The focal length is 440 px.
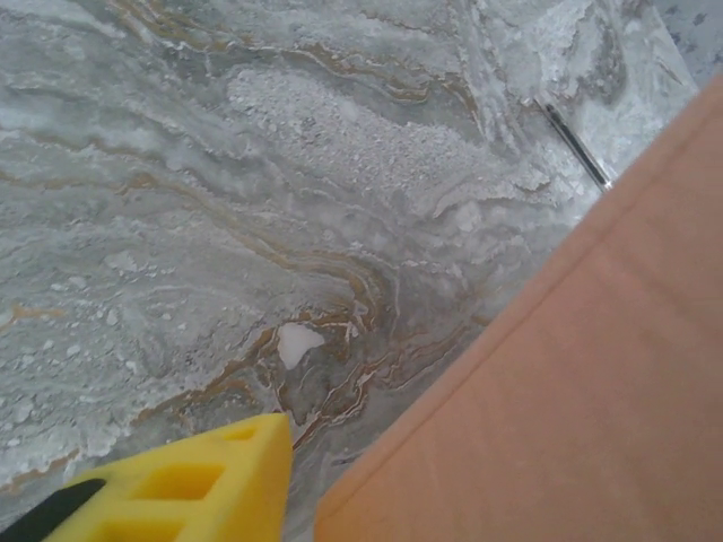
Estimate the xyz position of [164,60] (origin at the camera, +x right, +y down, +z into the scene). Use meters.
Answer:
(-0.088, -0.092, 0.191)

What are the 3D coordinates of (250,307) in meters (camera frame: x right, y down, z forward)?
(-0.049, 0.015, 0.187)

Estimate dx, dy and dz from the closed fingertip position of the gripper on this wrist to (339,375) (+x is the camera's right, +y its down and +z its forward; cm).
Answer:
(-1.4, 1.2, 10.8)

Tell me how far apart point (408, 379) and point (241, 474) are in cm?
16.1

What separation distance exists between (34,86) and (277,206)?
0.100m

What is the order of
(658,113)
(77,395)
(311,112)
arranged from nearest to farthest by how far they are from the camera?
1. (77,395)
2. (311,112)
3. (658,113)

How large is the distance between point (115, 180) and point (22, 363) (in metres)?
0.073

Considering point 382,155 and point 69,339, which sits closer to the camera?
point 69,339

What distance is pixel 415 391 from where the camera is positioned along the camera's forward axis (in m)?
0.220

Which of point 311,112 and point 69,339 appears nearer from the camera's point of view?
point 69,339

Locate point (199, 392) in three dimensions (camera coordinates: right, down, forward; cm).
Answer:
(-6.4, 4.6, 16.9)

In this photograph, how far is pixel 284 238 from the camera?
0.662 feet

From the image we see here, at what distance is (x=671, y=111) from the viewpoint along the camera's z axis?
18.13 inches

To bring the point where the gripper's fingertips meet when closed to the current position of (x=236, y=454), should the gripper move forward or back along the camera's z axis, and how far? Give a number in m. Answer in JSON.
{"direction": "back", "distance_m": 0.021}

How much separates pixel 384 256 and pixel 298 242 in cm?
4.7

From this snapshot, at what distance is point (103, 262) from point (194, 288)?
0.034 m

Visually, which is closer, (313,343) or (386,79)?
(313,343)

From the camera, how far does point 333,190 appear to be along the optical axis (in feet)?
0.727

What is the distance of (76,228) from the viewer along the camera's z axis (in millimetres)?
160

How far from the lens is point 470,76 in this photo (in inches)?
11.79

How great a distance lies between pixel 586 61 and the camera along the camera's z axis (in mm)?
390

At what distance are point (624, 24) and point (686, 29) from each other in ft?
0.581

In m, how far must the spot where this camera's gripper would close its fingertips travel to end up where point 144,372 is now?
0.107

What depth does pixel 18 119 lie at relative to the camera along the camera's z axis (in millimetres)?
158

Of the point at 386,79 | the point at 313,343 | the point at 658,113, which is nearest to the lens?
the point at 313,343

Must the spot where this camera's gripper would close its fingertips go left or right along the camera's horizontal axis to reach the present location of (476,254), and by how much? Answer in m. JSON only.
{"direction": "right", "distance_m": 0.063}

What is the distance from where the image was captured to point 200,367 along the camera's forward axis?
17.1cm
